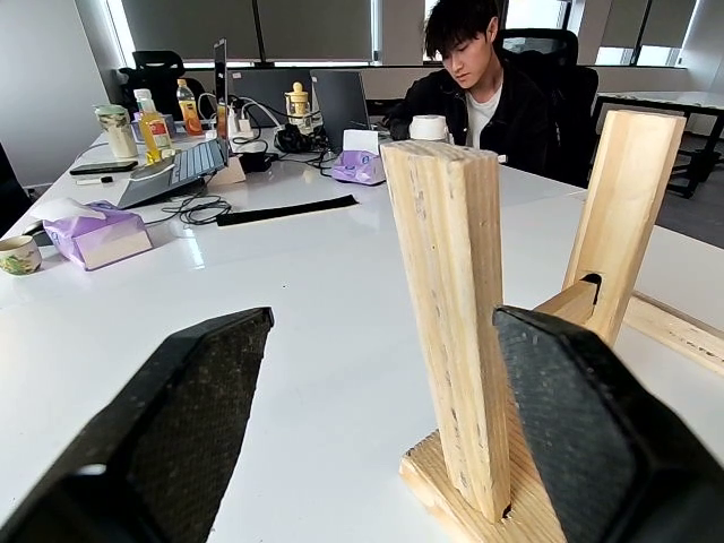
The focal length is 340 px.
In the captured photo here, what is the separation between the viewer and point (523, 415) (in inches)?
3.21

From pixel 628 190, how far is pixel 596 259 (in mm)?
51

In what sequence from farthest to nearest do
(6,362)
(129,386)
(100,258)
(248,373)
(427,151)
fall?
(100,258), (6,362), (427,151), (248,373), (129,386)

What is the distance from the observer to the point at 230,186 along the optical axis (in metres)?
0.88

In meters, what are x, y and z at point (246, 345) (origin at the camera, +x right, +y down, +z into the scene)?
(-0.031, 0.013, 0.084)

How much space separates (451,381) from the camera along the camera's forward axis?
164 mm

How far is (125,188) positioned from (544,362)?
113.3cm

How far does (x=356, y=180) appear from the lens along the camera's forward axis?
0.87 meters

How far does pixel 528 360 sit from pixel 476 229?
5.1cm

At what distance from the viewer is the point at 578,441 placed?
6.1 centimetres

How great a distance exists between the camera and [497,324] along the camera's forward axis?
0.10 metres

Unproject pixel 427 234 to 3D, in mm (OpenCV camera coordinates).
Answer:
(20, -22, 125)

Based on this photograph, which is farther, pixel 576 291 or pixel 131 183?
pixel 131 183

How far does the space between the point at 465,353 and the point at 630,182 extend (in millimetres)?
173

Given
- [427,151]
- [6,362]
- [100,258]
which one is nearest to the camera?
[427,151]

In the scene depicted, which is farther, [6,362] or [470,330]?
[6,362]

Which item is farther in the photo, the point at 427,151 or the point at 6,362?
the point at 6,362

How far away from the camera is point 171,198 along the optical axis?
2.595 ft

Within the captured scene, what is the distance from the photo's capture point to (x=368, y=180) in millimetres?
850

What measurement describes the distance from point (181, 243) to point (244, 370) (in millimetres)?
609

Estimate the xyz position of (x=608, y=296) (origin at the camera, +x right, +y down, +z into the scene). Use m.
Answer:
(0.174, 0.002, 0.253)

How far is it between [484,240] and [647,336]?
374 mm

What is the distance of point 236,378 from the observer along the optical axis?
0.08 meters
